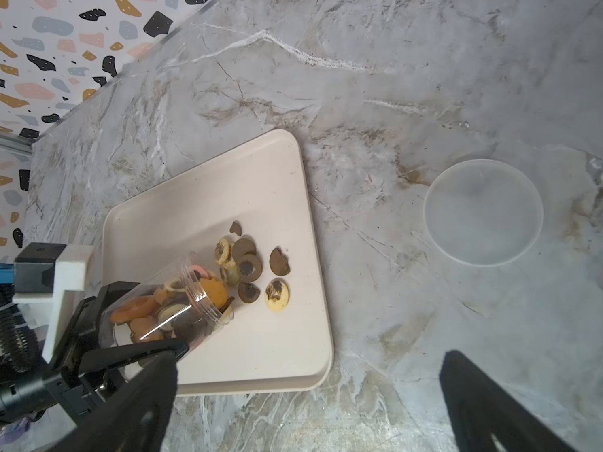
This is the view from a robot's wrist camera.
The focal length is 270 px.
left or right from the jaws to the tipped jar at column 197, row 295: left
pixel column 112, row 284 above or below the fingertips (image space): above
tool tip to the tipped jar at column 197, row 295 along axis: 0.146 m
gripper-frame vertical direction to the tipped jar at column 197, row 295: down
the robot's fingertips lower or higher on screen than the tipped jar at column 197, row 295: lower
